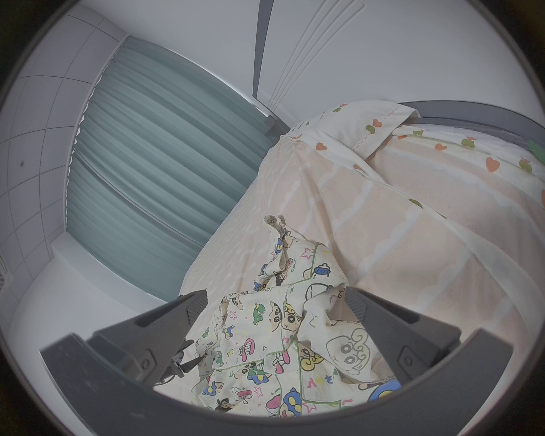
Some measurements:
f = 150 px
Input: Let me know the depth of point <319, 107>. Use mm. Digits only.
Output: 509
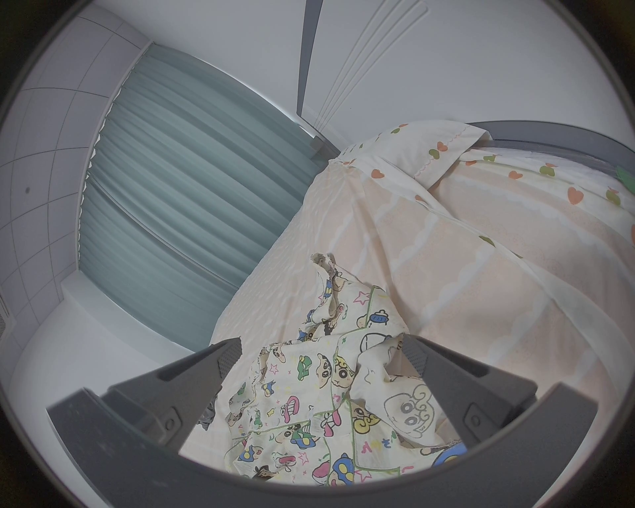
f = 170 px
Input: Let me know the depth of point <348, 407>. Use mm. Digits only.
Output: 149
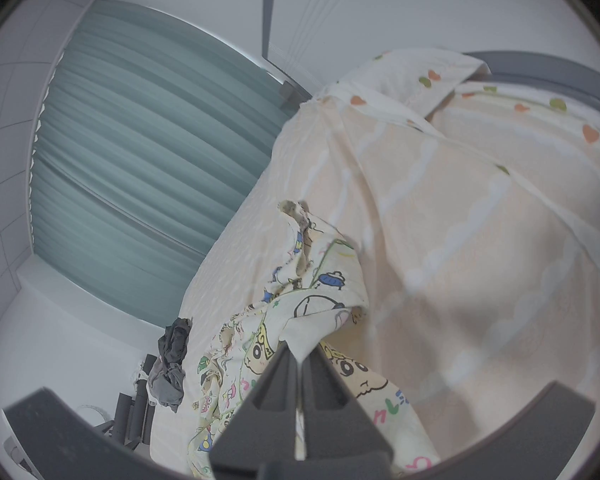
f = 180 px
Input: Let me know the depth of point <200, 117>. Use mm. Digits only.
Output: 1152
